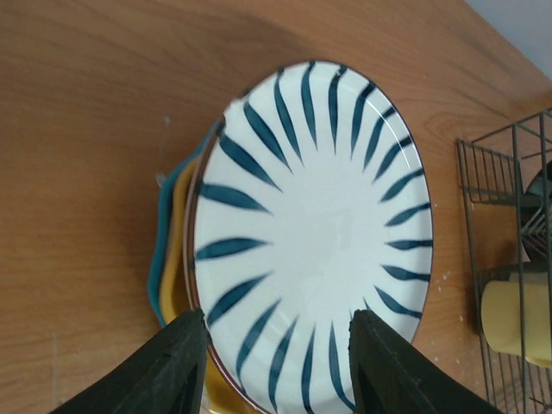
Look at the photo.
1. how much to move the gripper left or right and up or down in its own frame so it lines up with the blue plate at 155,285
left: 2.1 in / down: 0.9 in
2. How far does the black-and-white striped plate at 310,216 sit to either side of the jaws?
right: 0.7 in
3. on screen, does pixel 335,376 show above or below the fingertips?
below
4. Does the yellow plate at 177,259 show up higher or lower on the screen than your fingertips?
higher
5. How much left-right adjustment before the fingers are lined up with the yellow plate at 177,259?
left: 1.6 in
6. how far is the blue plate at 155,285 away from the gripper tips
3.0 in
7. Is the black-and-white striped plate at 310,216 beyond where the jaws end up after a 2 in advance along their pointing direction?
yes
